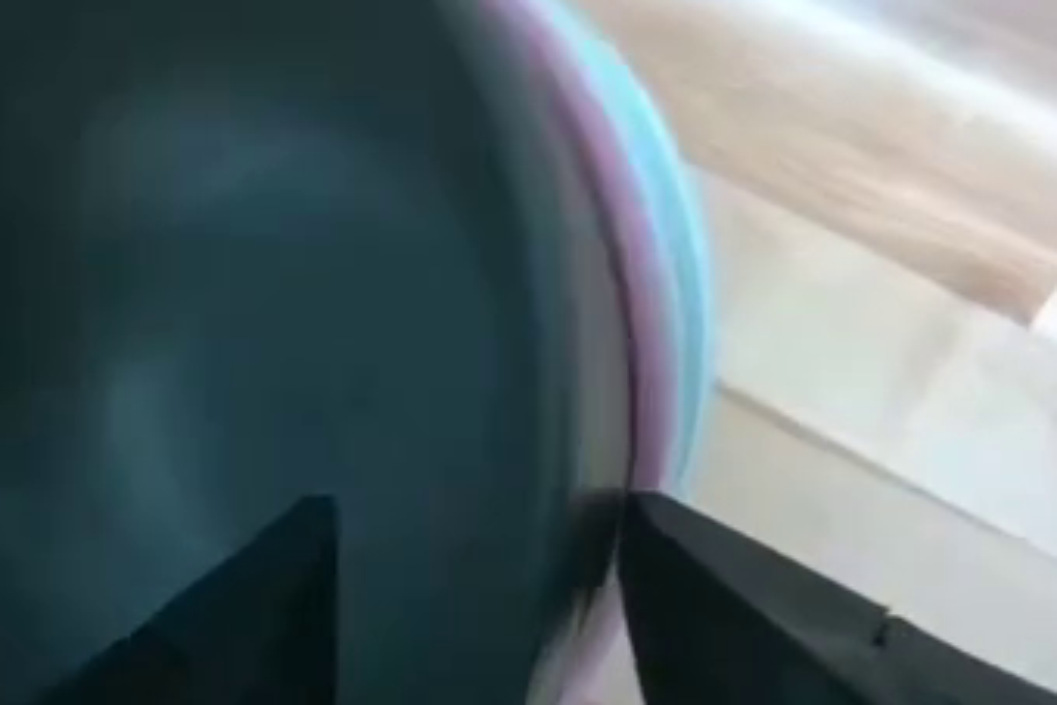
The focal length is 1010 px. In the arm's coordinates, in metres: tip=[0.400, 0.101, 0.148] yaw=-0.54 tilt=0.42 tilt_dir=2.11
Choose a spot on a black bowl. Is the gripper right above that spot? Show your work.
Black bowl: at (181, 274)
Where the gripper would land: (655, 332)
Gap right in the picture ~ -0.064 m
Gap up in the picture ~ 0.022 m
Picture right, in the arm's axes = (cos(yaw), sin(yaw)) = (cos(-0.54), sin(-0.54)) = (0.858, -0.514)
Picture up, in the arm's axes = (-sin(yaw), cos(yaw)) = (0.514, 0.858)
Move = gap right * picture right + gap up * picture up = -0.064 * (0.858, -0.514) + 0.022 * (0.514, 0.858) = (-0.044, 0.052) m
New position = tip + move = (0.400, 0.101) + (-0.044, 0.052) = (0.356, 0.153) m
Distance to move = sqrt((-0.044)**2 + 0.052**2) = 0.068 m
Lined up (within 0.02 m)? 0.068 >= 0.02, so no
